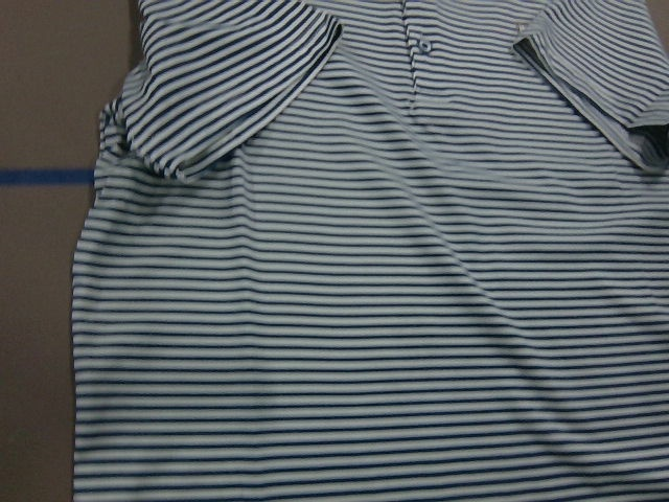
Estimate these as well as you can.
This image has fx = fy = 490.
Say whether the spot at (18,122) sits closer to the lens than the spot at (45,429) does.
=> No.
Distance of the spot at (319,183) from the lens?
=> It's roughly 29.5 cm from the lens.
Which has the larger depth value, the spot at (621,296) or the spot at (286,383)?
=> Looks like the spot at (621,296).
Could you estimate how far the spot at (169,226) is from the camera?
=> Somewhere near 26.9 cm.
Estimate the camera's range to the spot at (295,183).
=> Its depth is about 29.2 cm.
